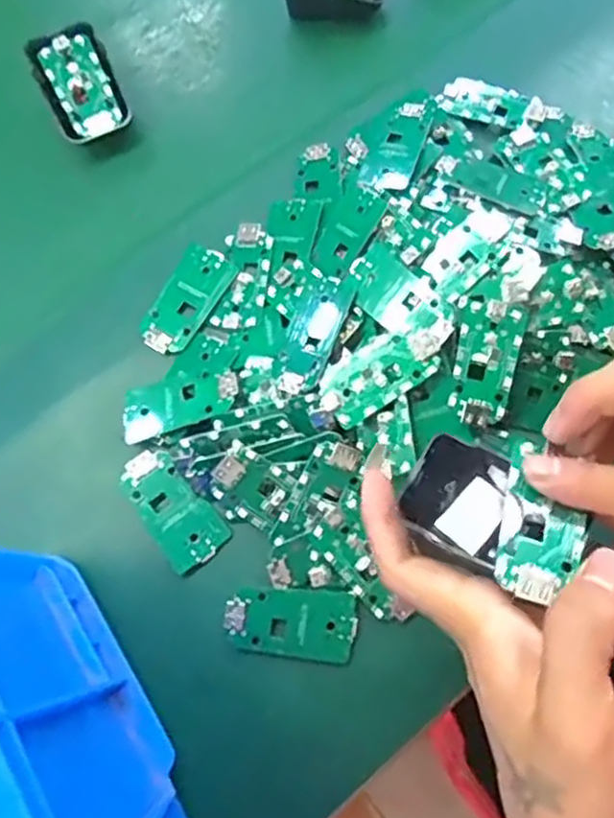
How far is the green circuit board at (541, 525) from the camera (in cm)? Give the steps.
Endpoints: (535, 447), (513, 596)
True size ≈ 5.6 cm
Apparent size = sqrt((535 - 513)^2 + (596 - 447)^2) = 151 px
Focal length ≈ 690 px
Depth = focal length * true size / apparent size = 690 * 5.6 / 151 = 25.6 cm
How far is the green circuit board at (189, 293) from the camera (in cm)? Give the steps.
Endpoints: (219, 251), (153, 350)
True size ≈ 6.7 cm
Apparent size = sqrt((219 - 153)^2 + (350 - 251)^2) = 119 px
Depth = focal length * true size / apparent size = 690 * 6.7 / 119 = 38.8 cm
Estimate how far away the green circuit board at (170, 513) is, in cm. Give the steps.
Endpoints: (139, 452), (210, 560)
True size ≈ 6.7 cm
Apparent size = sqrt((210 - 139)^2 + (560 - 452)^2) = 129 px
Depth = focal length * true size / apparent size = 690 * 6.7 / 129 = 35.8 cm
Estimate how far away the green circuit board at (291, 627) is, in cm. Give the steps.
Endpoints: (224, 612), (357, 630)
True size ≈ 6.7 cm
Apparent size = sqrt((357 - 224)^2 + (630 - 612)^2) = 134 px
Depth = focal length * true size / apparent size = 690 * 6.7 / 134 = 34.5 cm
